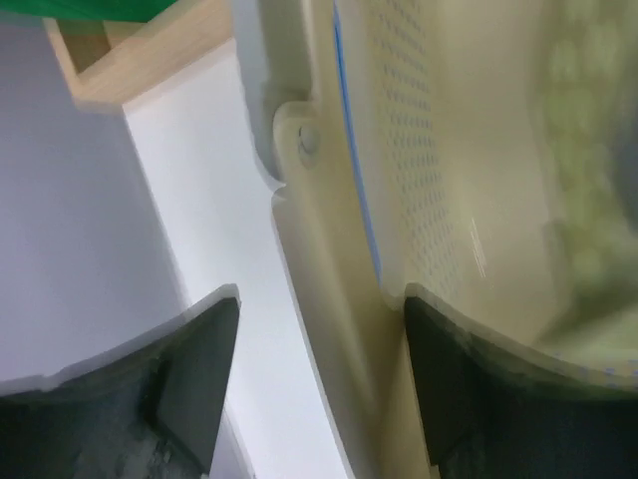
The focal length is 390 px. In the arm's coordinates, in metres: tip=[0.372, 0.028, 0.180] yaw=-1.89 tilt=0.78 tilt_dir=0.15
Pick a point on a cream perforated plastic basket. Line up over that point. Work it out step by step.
Cream perforated plastic basket: at (449, 149)
Spot straight below the gripper: (403, 228)
Offset right in the image ≈ 0.030 m
Offset up in the image ≈ 0.054 m
Image right, in the arm's axes = (cos(yaw), sin(yaw)) = (cos(-1.89), sin(-1.89)) = (-0.314, -0.949)
Image up, in the arm's axes = (-sin(yaw), cos(yaw)) = (0.949, -0.314)
Move = offset right × image right + offset up × image up = 0.030 × (-0.314, -0.949) + 0.054 × (0.949, -0.314) = (0.042, -0.045) m
Goal = tip + move = (0.372, 0.028) + (0.042, -0.045) = (0.414, -0.017) m
Length of the move = √(0.042² + (-0.045)²) = 0.062 m
Already lined up (within 0.02 m)? 0.062 ≥ 0.02, so no
